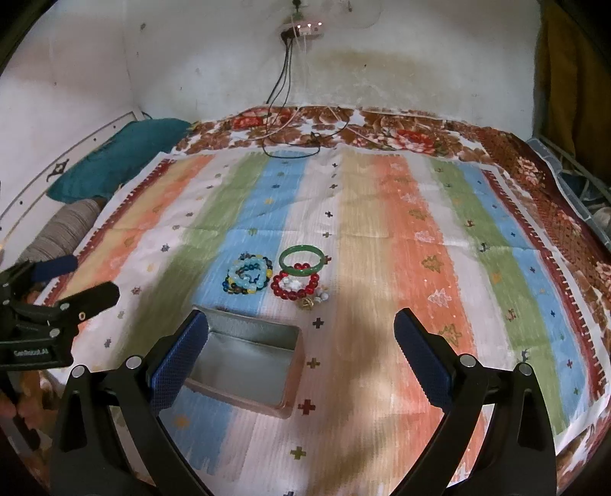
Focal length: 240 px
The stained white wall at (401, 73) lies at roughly 70.2 centimetres from the camera.
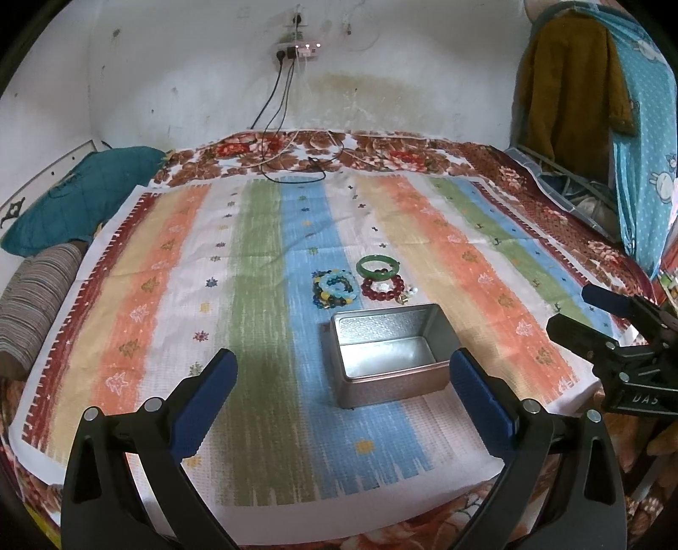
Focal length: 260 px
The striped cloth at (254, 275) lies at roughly 43.3 centimetres from the camera.
